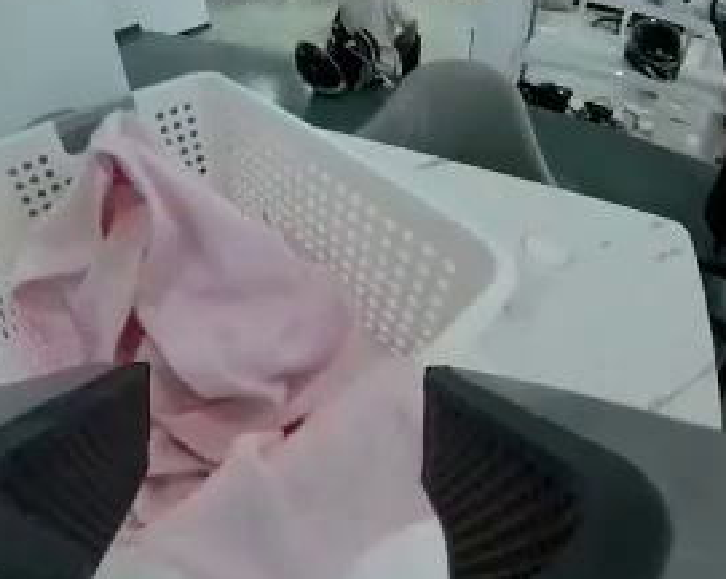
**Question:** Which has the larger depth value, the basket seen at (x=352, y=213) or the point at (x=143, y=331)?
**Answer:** The basket seen at (x=352, y=213).

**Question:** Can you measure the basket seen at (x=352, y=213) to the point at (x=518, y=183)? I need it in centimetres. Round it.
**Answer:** 41cm.

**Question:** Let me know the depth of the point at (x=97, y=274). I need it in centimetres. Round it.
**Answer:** 22cm.

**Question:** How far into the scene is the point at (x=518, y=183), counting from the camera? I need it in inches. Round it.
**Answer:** 24in.

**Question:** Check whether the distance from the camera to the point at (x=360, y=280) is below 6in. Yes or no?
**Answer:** No.

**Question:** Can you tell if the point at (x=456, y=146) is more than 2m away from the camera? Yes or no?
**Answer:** No.

